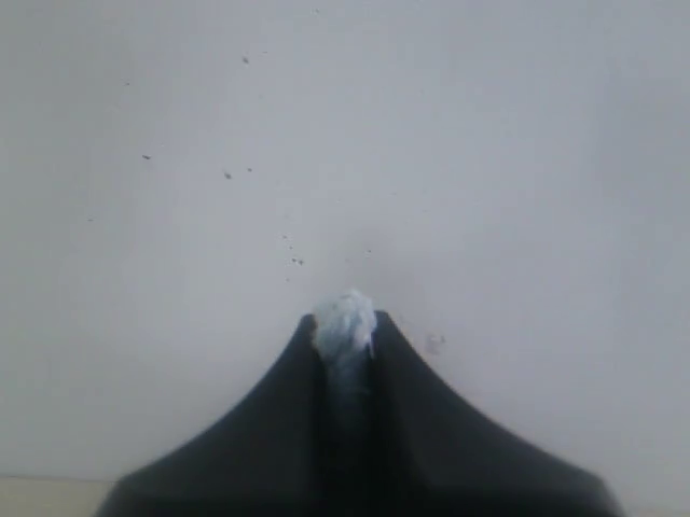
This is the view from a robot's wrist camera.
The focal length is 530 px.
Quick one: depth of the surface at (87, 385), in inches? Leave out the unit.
24.8
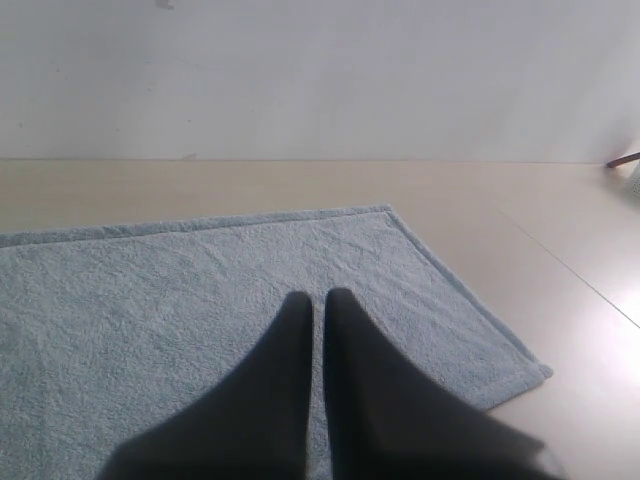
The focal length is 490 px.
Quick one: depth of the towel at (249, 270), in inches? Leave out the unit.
21.0
